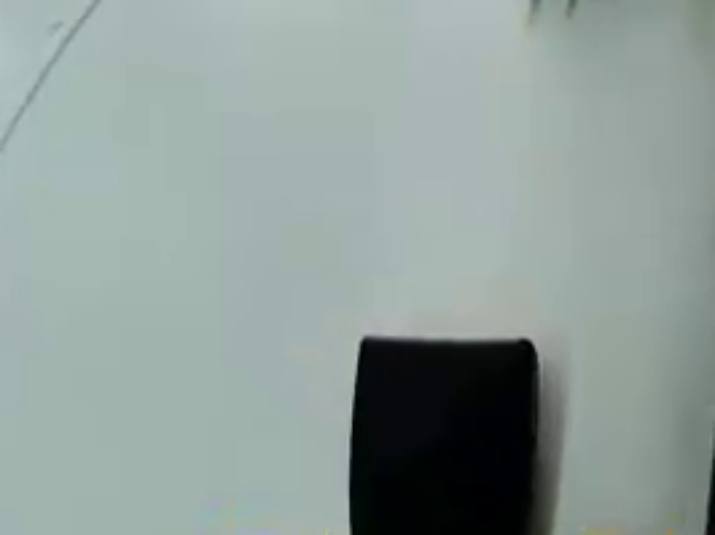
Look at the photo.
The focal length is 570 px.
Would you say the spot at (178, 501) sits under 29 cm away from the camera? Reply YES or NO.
YES
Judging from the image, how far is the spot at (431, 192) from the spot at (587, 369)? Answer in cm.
9.0 cm
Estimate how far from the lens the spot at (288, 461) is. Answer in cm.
19.0 cm or so.
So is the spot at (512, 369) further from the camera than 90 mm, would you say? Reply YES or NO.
YES
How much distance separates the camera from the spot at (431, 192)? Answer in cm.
Roughly 21.8 cm from the viewpoint.
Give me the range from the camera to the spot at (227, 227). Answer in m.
0.242 m.
